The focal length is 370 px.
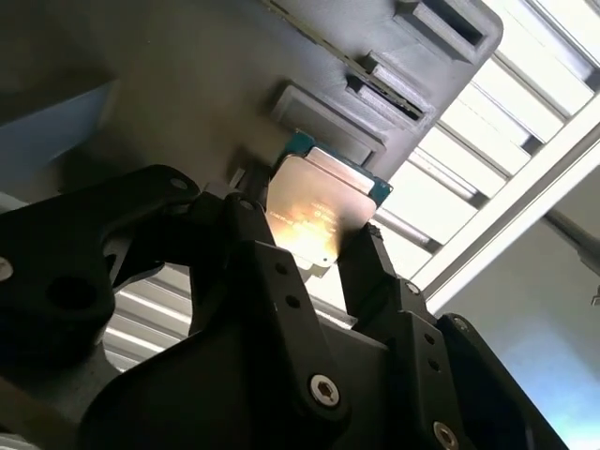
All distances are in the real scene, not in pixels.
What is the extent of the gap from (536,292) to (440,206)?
1.428 metres

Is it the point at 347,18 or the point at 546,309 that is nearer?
the point at 347,18

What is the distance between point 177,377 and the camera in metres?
0.062

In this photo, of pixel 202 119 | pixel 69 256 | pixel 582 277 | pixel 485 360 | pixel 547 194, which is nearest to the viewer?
pixel 69 256

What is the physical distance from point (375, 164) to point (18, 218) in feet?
0.513

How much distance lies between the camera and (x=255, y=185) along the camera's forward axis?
0.131 meters

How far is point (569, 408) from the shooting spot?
1.790m

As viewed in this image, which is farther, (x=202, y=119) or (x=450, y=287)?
(x=450, y=287)

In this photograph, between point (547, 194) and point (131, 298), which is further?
point (131, 298)

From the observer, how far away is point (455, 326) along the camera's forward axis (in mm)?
108

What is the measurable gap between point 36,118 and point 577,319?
1.841 meters

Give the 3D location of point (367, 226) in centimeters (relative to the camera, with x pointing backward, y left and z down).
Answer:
(-14.8, -2.7, 0.1)

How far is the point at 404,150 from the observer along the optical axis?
0.195m

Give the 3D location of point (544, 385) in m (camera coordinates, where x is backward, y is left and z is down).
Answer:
(-1.684, -1.124, 0.741)

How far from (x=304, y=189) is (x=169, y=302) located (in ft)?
0.533

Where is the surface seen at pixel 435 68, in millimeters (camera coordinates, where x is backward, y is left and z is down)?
(-174, -64, -73)

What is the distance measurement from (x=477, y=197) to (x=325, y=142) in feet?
0.340

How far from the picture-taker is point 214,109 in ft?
0.598

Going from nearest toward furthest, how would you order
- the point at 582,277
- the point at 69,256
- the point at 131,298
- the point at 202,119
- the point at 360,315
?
the point at 69,256
the point at 360,315
the point at 202,119
the point at 131,298
the point at 582,277

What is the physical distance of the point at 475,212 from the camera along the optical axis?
0.739ft

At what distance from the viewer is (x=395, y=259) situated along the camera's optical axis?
0.793 ft

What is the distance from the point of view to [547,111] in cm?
19.5

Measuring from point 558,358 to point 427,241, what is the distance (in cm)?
179.6
